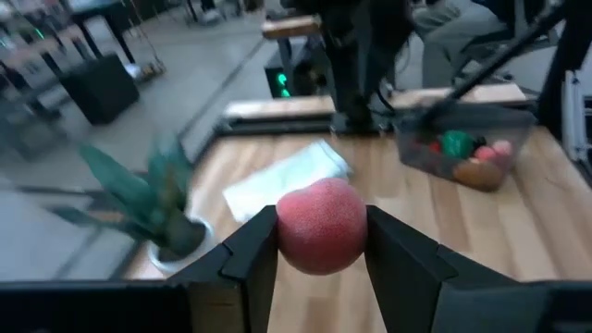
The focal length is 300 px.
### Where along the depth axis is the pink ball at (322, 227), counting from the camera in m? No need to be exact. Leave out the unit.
0.1

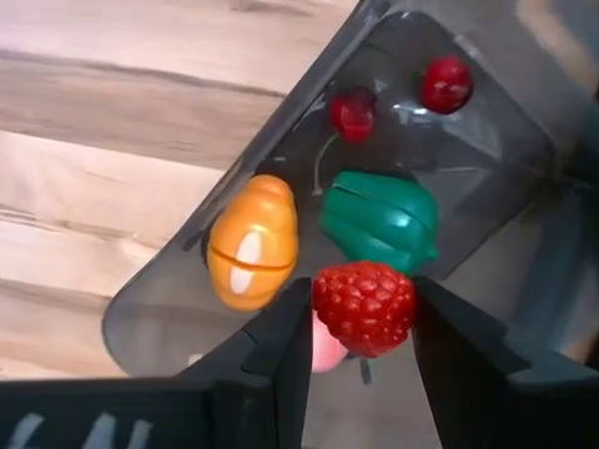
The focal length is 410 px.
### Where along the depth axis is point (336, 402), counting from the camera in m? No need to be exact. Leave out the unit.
0.3

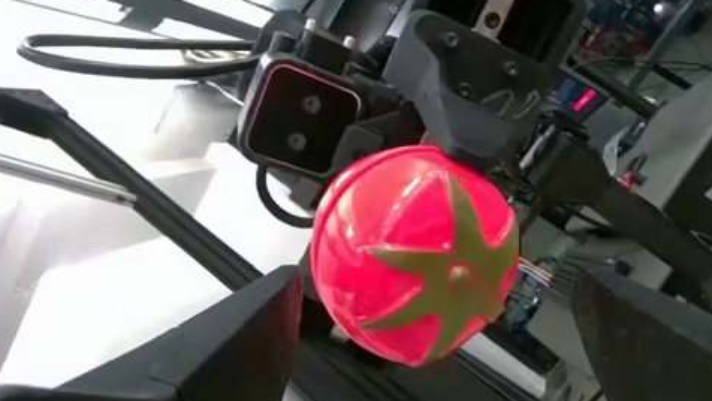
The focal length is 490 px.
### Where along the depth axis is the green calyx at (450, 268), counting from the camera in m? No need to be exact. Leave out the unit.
0.1

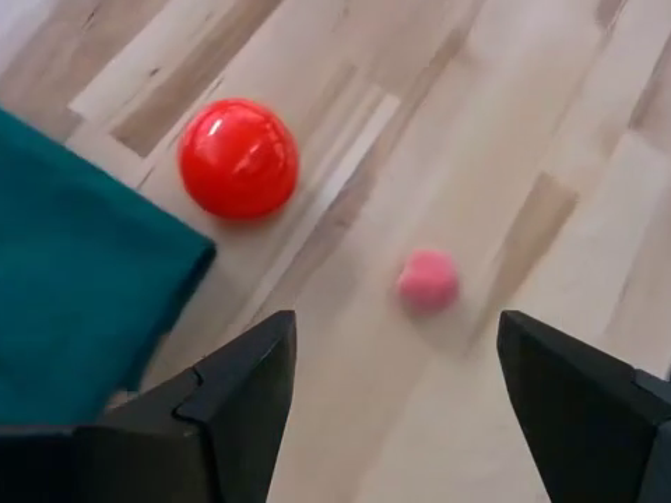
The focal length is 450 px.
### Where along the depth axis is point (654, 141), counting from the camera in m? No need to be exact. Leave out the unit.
0.3

